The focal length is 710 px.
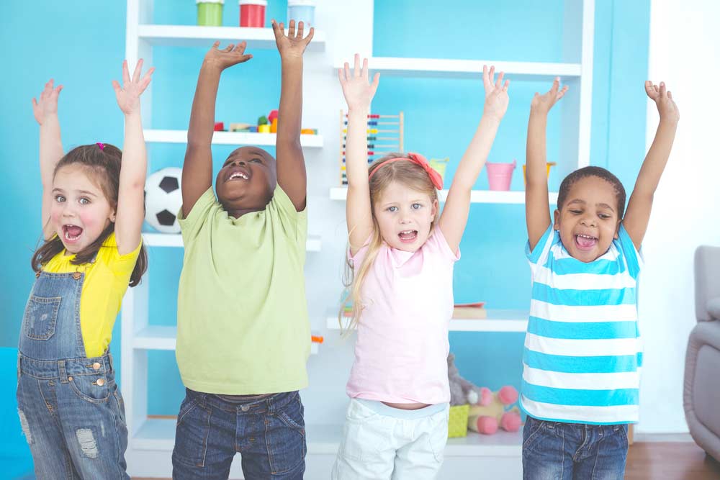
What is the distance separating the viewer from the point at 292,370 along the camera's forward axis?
1621mm

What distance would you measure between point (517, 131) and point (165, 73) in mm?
1510

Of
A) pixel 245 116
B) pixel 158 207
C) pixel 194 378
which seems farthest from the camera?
pixel 245 116

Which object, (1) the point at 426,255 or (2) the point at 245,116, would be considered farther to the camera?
(2) the point at 245,116

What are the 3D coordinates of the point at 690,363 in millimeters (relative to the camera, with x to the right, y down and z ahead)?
(1316, 490, 2832)

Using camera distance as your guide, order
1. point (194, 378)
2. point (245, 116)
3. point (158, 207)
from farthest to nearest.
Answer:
point (245, 116) > point (158, 207) > point (194, 378)

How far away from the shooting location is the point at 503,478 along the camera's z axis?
2.56m

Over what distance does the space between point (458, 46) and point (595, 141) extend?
731 millimetres

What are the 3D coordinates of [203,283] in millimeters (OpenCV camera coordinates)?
(-356, 98, 1620)

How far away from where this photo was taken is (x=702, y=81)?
3.05 meters

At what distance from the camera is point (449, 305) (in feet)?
5.70

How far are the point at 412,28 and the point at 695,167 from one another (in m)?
1.36

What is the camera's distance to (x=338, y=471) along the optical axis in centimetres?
168

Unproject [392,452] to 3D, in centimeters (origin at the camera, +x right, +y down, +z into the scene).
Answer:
(8, 49, 165)

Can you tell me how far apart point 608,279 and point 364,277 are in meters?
0.59

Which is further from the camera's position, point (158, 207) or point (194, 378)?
point (158, 207)

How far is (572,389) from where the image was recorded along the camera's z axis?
1.68 metres

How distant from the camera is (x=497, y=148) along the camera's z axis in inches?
120

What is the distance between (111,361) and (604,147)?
7.45 ft

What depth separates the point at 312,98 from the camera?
266cm

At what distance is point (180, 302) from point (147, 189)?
3.18 ft

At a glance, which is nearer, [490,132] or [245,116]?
[490,132]

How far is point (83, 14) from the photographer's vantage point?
3.01 meters
